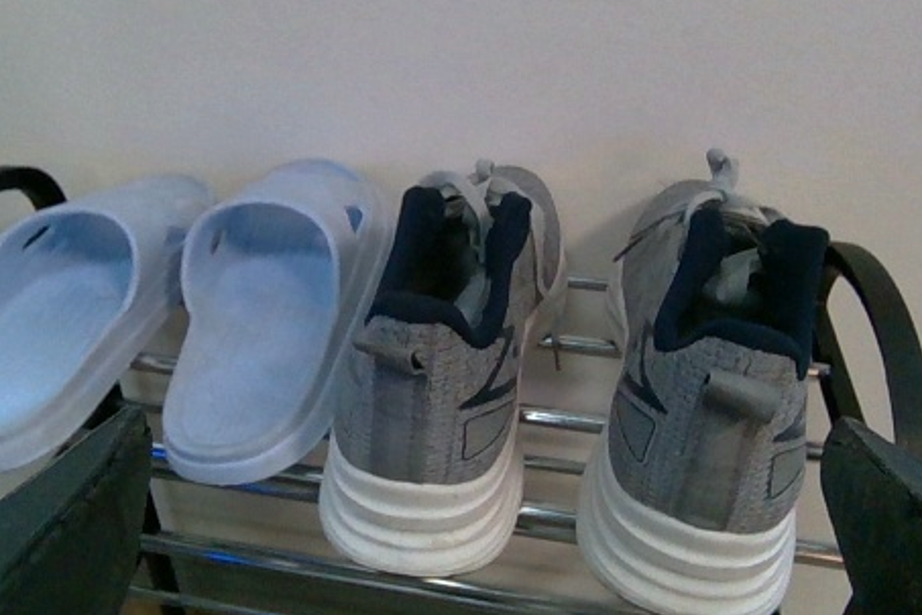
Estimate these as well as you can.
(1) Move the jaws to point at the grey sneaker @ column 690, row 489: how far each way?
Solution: 8.2 centimeters right, then 13.3 centimeters down
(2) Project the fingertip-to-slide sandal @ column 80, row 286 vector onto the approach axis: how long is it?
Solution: 28.8 centimeters
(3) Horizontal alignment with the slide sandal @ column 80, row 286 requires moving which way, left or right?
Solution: left
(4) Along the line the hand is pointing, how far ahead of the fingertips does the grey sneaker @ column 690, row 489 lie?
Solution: 11.9 centimeters
